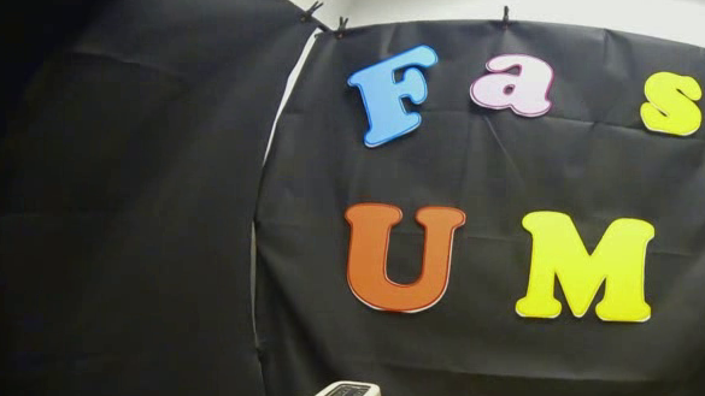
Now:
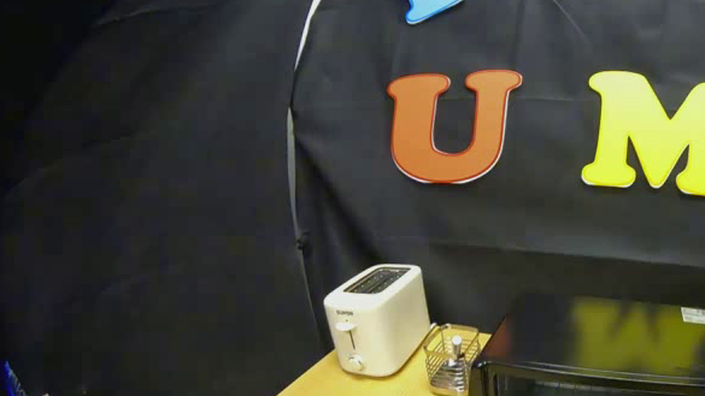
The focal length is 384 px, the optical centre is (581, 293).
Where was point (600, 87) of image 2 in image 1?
[532, 227]
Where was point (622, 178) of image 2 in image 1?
[550, 310]
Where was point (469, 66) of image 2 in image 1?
[419, 200]
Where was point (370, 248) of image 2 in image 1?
[328, 365]
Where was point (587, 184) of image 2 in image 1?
[520, 316]
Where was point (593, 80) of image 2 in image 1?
[526, 220]
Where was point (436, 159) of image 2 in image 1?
[389, 288]
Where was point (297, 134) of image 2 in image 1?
[259, 245]
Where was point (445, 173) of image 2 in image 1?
[396, 303]
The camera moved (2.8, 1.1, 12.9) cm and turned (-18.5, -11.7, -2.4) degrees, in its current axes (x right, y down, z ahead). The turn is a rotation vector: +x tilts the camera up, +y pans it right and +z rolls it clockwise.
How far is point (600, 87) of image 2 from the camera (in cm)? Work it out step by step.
In image 1: (532, 227)
Lens distortion: too large to triangulate
Depth by eye ≈ 66.1 cm
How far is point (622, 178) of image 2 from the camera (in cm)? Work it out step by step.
In image 1: (550, 310)
Lens distortion: too large to triangulate
Depth by eye ≈ 71.9 cm
